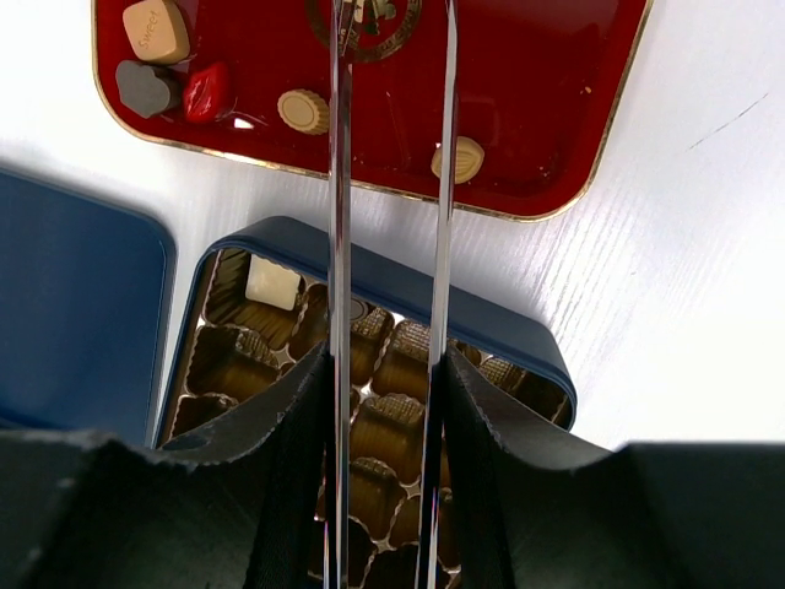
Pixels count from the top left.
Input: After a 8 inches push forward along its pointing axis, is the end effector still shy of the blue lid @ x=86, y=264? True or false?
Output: False.
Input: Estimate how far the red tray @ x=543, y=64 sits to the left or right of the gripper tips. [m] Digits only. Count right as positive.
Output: +0.070
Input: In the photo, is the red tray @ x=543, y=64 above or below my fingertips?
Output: Above.
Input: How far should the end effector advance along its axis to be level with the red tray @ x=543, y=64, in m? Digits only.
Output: 0.138
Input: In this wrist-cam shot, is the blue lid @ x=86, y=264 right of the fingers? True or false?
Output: False.
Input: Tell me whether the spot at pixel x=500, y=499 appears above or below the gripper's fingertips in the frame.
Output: Below.
